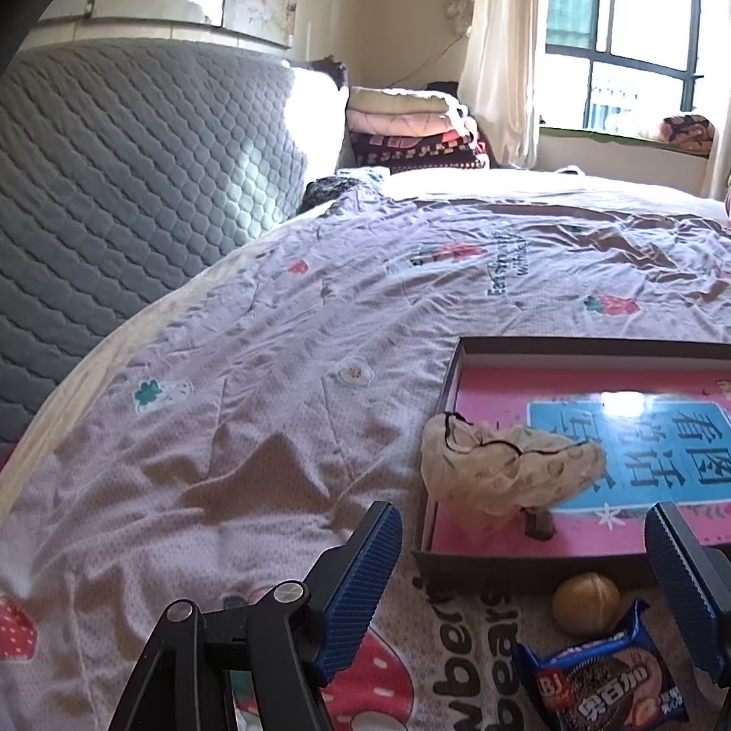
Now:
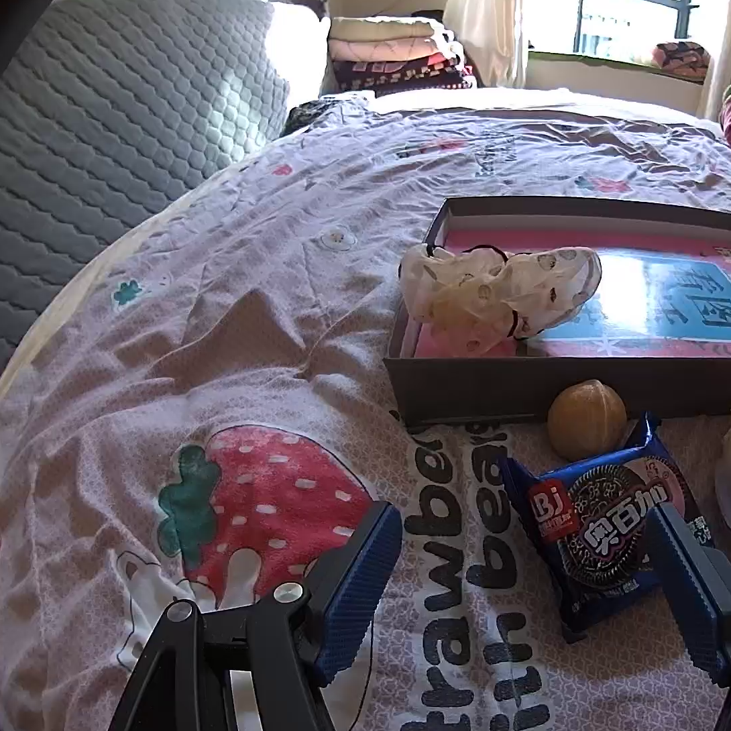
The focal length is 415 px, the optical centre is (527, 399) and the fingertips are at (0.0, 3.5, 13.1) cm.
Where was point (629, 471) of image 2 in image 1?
[616, 660]
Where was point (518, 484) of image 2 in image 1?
[527, 668]
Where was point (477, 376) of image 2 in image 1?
[491, 562]
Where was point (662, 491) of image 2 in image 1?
[643, 671]
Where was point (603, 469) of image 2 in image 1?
[595, 660]
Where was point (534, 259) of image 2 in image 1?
[544, 447]
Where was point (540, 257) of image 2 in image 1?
[549, 443]
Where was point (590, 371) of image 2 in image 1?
[590, 563]
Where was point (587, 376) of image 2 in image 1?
[587, 568]
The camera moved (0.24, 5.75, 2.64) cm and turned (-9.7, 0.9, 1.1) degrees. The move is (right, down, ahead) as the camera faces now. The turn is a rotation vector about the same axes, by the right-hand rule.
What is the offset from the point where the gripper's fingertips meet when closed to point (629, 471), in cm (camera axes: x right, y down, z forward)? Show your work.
Match in image 1: (616, 660)
Lens distortion: too large to triangulate
Depth by eye: about 13.6 cm
Right of the camera = (x - centre x) * depth / focal length = (629 - 527) * 13.6 / 415 = 3.3 cm
Down from the camera = (y - centre y) * depth / focal length = (471 - 399) * 13.6 / 415 = 2.4 cm
Offset = (right, down, depth) - fingertips = (3.3, 2.4, 13.6) - (0.0, 3.5, 13.1) = (3.3, -1.1, 0.5) cm
Would the fingertips close on that exact spot? maybe
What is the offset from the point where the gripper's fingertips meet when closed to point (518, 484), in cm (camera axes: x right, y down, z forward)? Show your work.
Match in image 1: (527, 668)
Lens distortion: too large to triangulate
Depth by eye: about 13.8 cm
Right of the camera = (x - centre x) * depth / focal length = (518 - 527) * 13.8 / 415 = -0.3 cm
Down from the camera = (y - centre y) * depth / focal length = (484 - 399) * 13.8 / 415 = 2.8 cm
Offset = (right, down, depth) - fingertips = (-0.3, 2.8, 13.8) - (0.0, 3.5, 13.1) = (-0.3, -0.7, 0.7) cm
Would the fingertips close on that exact spot? maybe
